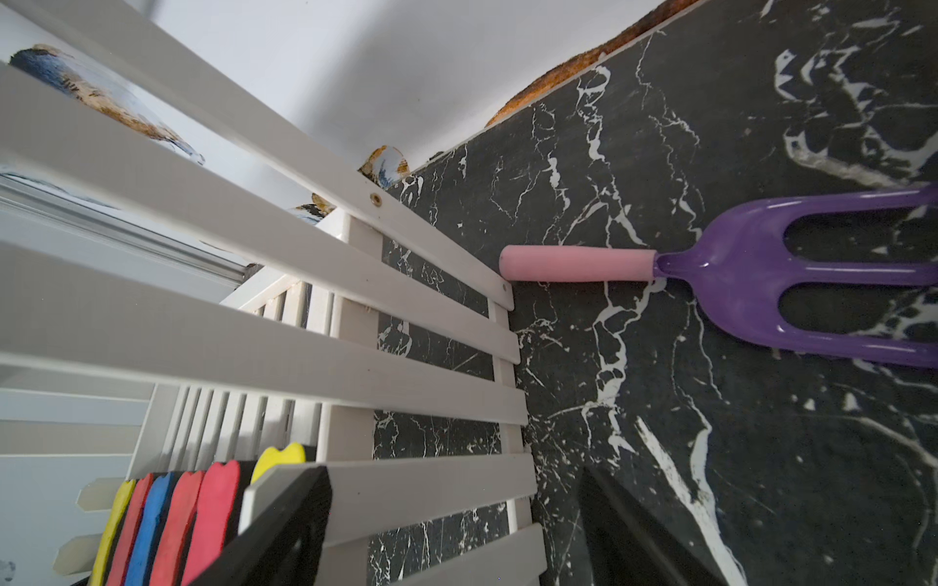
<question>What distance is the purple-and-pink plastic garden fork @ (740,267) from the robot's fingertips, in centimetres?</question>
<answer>17.2</answer>
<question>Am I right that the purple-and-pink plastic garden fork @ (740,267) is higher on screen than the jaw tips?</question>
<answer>yes</answer>
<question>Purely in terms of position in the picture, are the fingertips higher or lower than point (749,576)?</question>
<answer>higher</answer>
